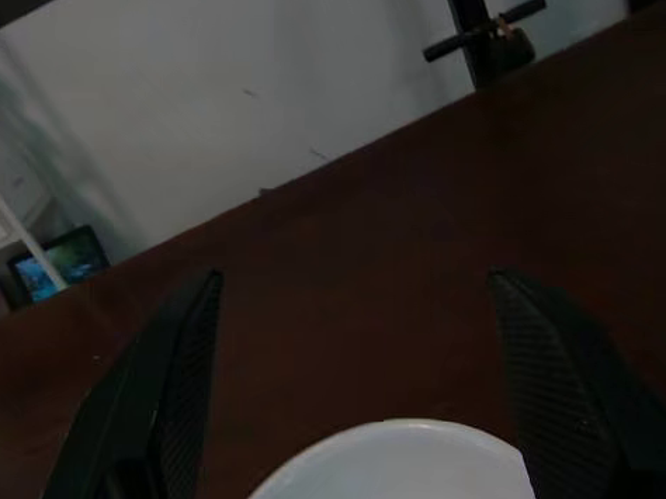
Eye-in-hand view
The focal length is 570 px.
(1) Okay, how far behind the spot at pixel (x=285, y=373) does the spot at pixel (x=381, y=201) sit?
A: 42 mm
B: 140 mm
C: 94 mm
D: 62 mm
Solution: B
(2) Report the depth value at the spot at pixel (x=13, y=182).
A: 2336 mm
B: 326 mm
C: 1212 mm
D: 629 mm
Solution: C
(3) What is the range offset of the spot at pixel (x=316, y=218) behind the spot at pixel (x=360, y=252)?
A: 140 mm
B: 46 mm
C: 80 mm
Solution: C
(4) In terms of distance from the camera, by what margin does the spot at pixel (x=3, y=454) exceed the spot at pixel (x=659, y=224)?
A: 49 mm
B: 25 mm
C: 13 mm
D: 97 mm
Solution: D
(5) Quick check: how far is the spot at pixel (x=381, y=201) from the spot at pixel (x=659, y=224)?
A: 226 mm
B: 90 mm
C: 143 mm
Solution: A
(6) I need the actual distance from the spot at pixel (x=316, y=218) to the spot at pixel (x=13, y=182), not the on-screen one.
A: 972 mm
B: 1738 mm
C: 5564 mm
D: 3110 mm
Solution: A
(7) I need the actual distance from the spot at pixel (x=285, y=373) to the spot at pixel (x=3, y=454), not the on-screen one.
A: 456 mm
B: 249 mm
Solution: B
